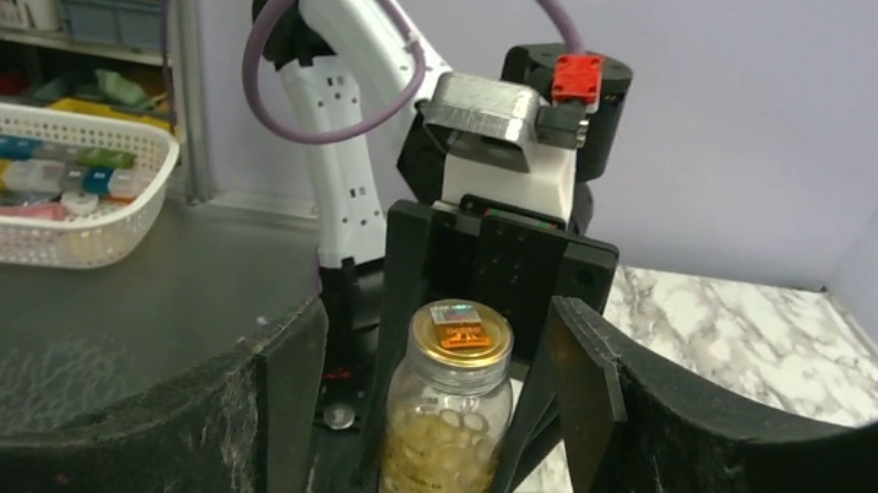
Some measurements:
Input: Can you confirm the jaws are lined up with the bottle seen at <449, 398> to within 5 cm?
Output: no
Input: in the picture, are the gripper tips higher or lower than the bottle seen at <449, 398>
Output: higher
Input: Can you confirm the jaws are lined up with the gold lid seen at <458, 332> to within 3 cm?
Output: no
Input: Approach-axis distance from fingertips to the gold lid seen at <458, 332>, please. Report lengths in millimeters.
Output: 27
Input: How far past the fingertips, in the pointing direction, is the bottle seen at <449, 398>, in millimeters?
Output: 5
